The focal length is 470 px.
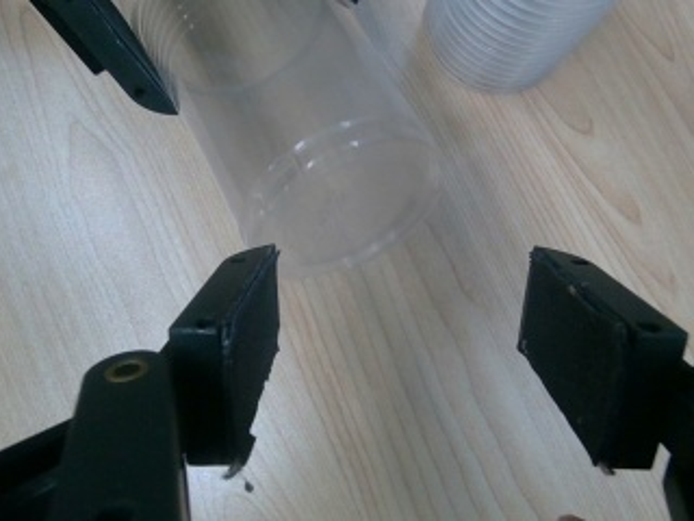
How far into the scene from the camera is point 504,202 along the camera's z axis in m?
0.223

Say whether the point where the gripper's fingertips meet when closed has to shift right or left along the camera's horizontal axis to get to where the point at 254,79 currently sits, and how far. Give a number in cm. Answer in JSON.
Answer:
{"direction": "left", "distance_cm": 3.5}

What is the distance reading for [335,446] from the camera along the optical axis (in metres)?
0.201

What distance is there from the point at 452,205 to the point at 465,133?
0.037 meters

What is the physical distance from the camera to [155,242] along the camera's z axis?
0.676ft

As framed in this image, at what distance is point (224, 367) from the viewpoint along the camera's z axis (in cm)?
7.0

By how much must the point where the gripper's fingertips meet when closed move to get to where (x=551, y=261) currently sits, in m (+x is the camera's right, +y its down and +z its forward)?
(0.030, -0.006, -0.020)

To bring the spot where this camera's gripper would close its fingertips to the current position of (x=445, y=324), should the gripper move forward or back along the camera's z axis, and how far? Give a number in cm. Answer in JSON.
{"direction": "forward", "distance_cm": 10.0}

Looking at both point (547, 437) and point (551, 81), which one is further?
point (551, 81)

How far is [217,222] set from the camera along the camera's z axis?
0.210 m

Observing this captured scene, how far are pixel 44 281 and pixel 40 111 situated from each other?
7.5 cm

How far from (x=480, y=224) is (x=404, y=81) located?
0.078 metres

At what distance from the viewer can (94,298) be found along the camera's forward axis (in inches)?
7.91

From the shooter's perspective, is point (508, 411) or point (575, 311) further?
point (508, 411)

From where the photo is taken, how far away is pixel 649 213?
9.01 inches

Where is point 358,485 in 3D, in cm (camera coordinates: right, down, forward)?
(0.5, 9.5, 19.9)

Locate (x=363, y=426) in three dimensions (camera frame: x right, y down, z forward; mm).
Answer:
(7, 71, 203)

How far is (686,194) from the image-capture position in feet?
0.762

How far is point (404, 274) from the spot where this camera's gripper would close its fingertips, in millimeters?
103

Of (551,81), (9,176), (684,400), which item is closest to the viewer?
(684,400)

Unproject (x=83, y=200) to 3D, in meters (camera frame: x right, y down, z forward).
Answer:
(-0.114, -0.026, 0.206)

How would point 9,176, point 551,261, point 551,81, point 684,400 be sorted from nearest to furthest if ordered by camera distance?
point 684,400 < point 551,261 < point 9,176 < point 551,81

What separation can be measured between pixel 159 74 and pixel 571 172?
0.189 m

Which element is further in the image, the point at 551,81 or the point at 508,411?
the point at 551,81

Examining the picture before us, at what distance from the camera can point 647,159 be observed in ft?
0.765

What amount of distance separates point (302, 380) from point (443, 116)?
0.140 m

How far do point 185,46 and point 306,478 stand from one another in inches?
6.60
